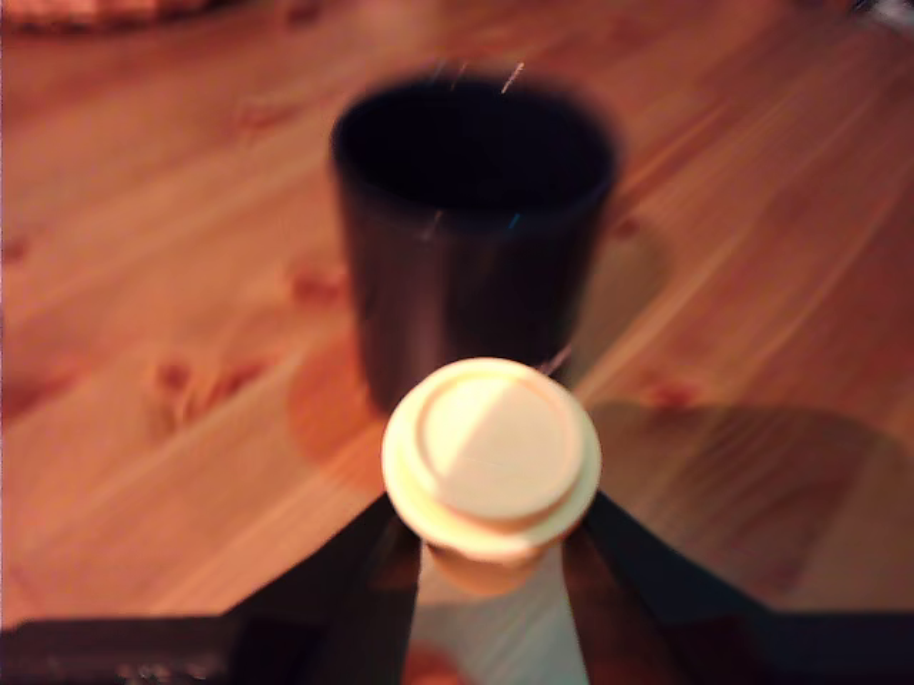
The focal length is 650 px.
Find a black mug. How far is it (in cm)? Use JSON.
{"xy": [477, 179], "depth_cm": 23.3}
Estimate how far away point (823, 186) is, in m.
0.345
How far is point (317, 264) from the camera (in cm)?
29.0
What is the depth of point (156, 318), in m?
0.264
